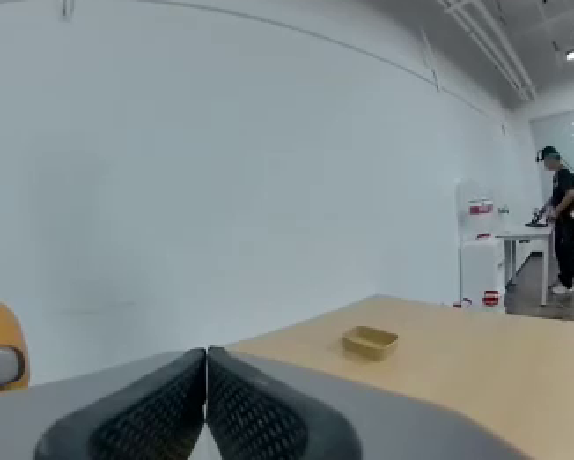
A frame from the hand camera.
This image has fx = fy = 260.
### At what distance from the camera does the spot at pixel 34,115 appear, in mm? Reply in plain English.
The spot at pixel 34,115 appears at a camera distance of 498 mm.

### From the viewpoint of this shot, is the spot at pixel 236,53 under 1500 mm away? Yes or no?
yes

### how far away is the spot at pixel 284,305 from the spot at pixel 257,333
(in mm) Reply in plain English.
The segment joining the spot at pixel 257,333 and the spot at pixel 284,305 has a length of 146 mm.

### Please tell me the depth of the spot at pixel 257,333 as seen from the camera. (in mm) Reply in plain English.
In this image, the depth of the spot at pixel 257,333 is roughly 945 mm.

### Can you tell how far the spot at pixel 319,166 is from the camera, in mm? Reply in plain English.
The spot at pixel 319,166 sits 1126 mm from the camera.

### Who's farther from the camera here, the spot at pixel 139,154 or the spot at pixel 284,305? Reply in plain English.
Of the spot at pixel 139,154 and the spot at pixel 284,305, the camera is farther from the spot at pixel 284,305.

